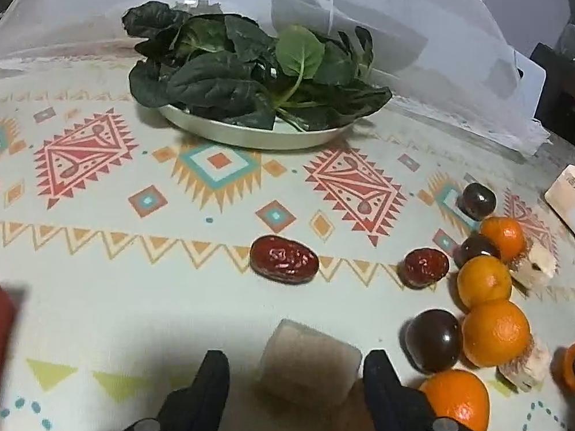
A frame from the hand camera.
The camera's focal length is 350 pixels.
The real-world width of the beige chunk at <310, 369> is close to 0.031 m.
Of the dark round fruit at <432, 338> and the beige chunk at <310, 369>, the one sitting further away is the dark round fruit.
